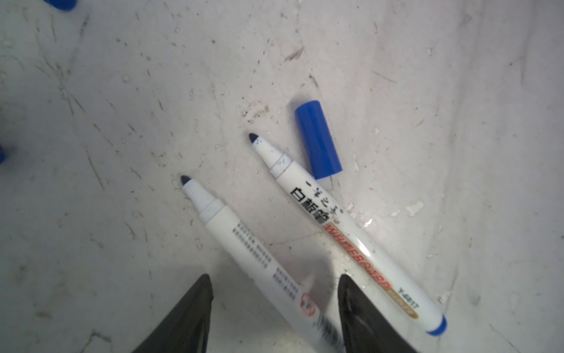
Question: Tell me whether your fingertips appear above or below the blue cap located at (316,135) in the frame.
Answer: The fingertips appear below the blue cap located at (316,135) in the frame.

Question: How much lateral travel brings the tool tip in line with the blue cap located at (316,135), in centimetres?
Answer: To line the gripper up with the blue cap located at (316,135), it needs to move 2.0 centimetres right.

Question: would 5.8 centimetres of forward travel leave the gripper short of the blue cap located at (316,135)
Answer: no

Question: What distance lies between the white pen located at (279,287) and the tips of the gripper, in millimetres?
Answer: The straight-line distance between the gripper tips and the white pen located at (279,287) is 7 millimetres.

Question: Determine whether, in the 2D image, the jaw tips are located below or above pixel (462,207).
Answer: The jaw tips appear below pixel (462,207) in the 2D image.

